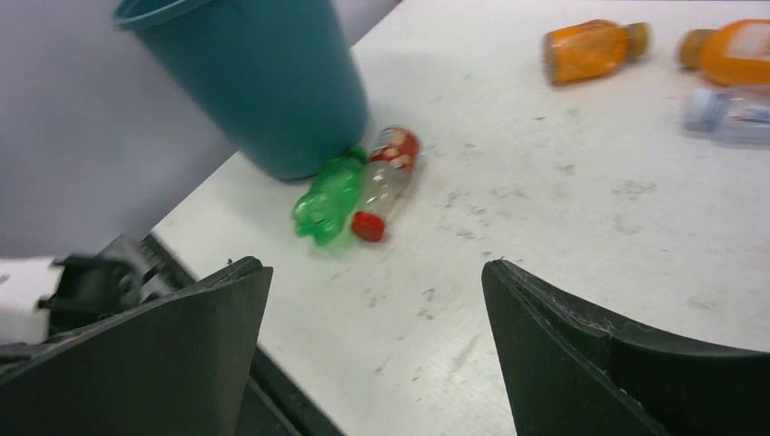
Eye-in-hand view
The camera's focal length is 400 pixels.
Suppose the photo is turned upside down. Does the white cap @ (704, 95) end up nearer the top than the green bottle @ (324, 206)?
No

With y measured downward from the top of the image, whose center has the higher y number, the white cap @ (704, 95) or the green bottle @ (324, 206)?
The green bottle

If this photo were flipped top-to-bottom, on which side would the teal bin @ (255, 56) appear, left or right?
Left

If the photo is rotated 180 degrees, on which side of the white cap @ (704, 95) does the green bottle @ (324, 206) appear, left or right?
Right

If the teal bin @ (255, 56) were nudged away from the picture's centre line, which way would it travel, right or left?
Left

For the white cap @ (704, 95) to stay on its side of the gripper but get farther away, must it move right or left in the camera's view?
Right

